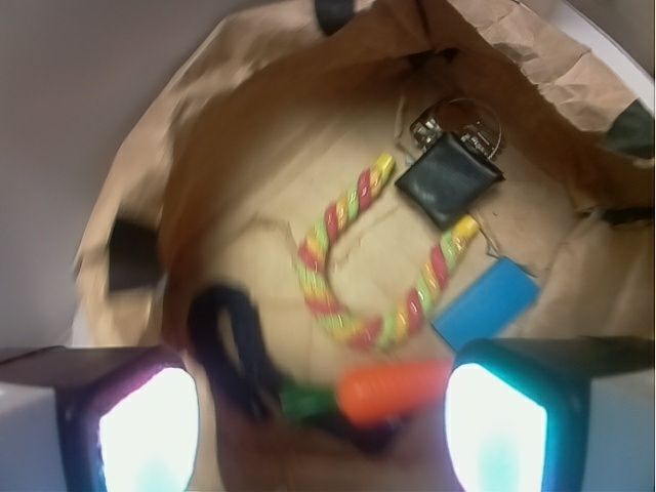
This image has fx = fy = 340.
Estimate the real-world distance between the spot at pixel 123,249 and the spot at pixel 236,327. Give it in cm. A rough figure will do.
roughly 10 cm
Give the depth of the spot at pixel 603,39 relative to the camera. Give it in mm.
roughly 223 mm
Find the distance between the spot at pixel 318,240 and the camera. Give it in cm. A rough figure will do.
roughly 23 cm
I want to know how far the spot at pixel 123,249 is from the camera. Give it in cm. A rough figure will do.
roughly 15 cm
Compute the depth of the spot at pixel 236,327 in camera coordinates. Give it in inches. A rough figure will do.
roughly 9 in
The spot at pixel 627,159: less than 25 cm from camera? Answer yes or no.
yes
